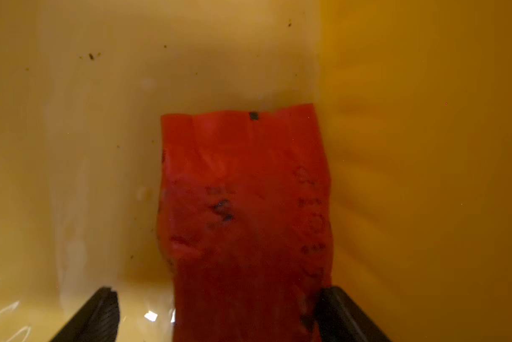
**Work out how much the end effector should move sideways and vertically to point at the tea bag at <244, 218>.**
0.3 inches right, 1.2 inches up.

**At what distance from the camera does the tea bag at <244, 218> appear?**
Approximately 3.2 inches.

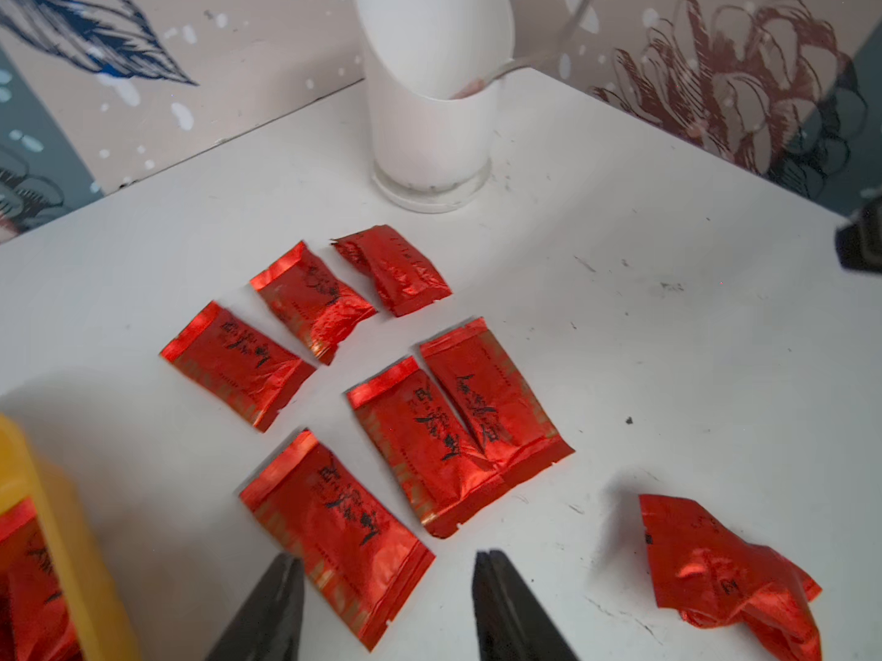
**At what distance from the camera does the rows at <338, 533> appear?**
Approximately 9.1 inches.

